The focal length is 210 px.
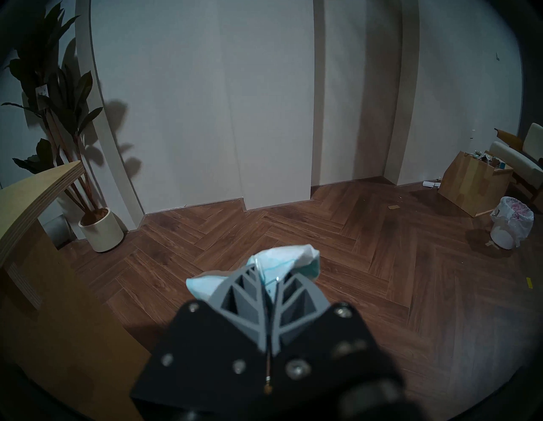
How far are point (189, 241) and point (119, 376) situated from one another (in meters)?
0.938

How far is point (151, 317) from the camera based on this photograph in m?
0.834

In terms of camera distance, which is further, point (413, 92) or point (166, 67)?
point (413, 92)

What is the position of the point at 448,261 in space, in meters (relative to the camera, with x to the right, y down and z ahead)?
(0.956, 0.270, 0.958)

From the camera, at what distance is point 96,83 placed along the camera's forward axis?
3.316 ft

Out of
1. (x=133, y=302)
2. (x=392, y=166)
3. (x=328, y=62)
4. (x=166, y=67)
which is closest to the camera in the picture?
(x=133, y=302)

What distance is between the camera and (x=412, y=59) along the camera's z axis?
1203mm

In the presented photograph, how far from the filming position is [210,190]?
156.6cm

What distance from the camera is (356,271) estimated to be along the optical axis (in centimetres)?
98.3

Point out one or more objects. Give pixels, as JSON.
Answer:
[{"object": "crumpled pale blue packet", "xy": [279, 256]}]

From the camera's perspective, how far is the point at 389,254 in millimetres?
1048

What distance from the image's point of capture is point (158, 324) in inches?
31.76

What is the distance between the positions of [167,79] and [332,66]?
1060 millimetres

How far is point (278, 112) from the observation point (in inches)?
46.84

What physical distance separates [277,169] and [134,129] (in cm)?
97.4

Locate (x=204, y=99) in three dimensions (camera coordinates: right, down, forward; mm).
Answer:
(-399, -697, 1230)

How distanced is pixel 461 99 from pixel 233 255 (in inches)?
84.86

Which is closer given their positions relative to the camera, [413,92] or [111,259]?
[111,259]
